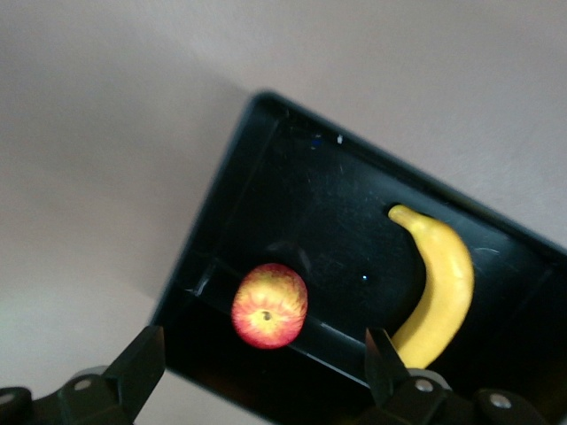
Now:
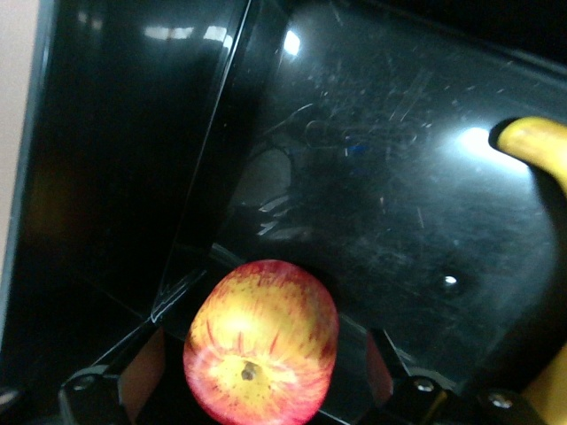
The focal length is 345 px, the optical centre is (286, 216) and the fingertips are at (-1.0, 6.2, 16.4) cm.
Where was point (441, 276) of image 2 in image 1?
[360, 275]
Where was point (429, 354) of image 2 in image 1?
[352, 315]
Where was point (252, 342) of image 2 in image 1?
[271, 302]
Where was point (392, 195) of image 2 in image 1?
[338, 233]
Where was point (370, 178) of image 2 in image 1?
[328, 224]
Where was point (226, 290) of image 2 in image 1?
[256, 278]
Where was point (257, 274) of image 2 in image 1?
[270, 271]
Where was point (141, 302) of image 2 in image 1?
[193, 283]
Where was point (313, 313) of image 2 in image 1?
[297, 290]
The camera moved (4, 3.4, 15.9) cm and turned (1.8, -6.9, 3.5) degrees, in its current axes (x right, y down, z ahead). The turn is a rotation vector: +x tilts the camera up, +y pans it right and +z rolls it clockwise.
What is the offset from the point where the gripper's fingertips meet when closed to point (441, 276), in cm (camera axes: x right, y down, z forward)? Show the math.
In image 1: (360, 275)
Lens distortion: small
Corrected for the turn = (360, 275) rotated by (-1.8, 6.9, -3.5) degrees = (409, 282)
Disparity in x = 409 - 441 = -32 px
Pixels from centre = 409 - 286 = 123 px
Depth = (focal length · move right - pixels from centre · move ahead) / disparity = (345 · 4 - 123 · 15.9) / (-32) = (1380 - 1955.7) / (-32) = -575.7 / (-32) = 18.0 cm
Right of the camera = (x - centre x) · depth / focal length = (441 - 286) · 18.0 / 345 = 8.1 cm
Down from the camera = (y - centre y) · depth / focal length = (276 - 216) · 18.0 / 345 = 3.1 cm
Offset = (right, down, depth) - fingertips = (8.1, 3.1, 18.0) - (-1.0, 6.2, 16.4) = (9.1, -3.1, 1.6) cm
If I closed now, would that point be between the fingertips? no
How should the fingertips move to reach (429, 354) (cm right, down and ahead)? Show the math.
In image 1: (352, 315)
Lens distortion: small
Corrected for the turn = (352, 315) rotated by (-1.8, 6.9, -3.5) degrees = (404, 325)
Disparity in y = 325 - 354 = -29 px
Pixels from centre = 325 - 216 = 109 px
Depth = (focal length · move down - pixels from centre · move ahead) / disparity = (345 · 3.4 - 109 · 15.9) / (-29) = (1173 - 1733.1) / (-29) = -560.1 / (-29) = 19.3 cm
Right of the camera = (x - centre x) · depth / focal length = (429 - 286) · 19.3 / 345 = 8.0 cm
Down from the camera = (y - centre y) · depth / focal length = (354 - 216) · 19.3 / 345 = 7.7 cm
Offset = (right, down, depth) - fingertips = (8.0, 7.7, 19.3) - (-1.0, 6.2, 16.4) = (9.0, 1.5, 2.9) cm
If I closed now, would that point be between the fingertips? no
